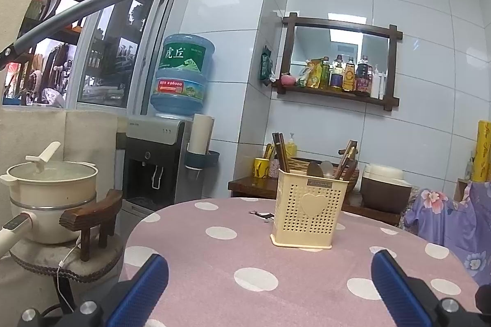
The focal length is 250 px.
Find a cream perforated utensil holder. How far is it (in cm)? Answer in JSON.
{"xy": [309, 203], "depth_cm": 49.9}
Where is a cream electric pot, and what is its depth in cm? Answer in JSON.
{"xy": [75, 190], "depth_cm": 46.4}
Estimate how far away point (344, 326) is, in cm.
27.0
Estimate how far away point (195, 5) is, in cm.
116.6
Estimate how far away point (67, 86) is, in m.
0.705
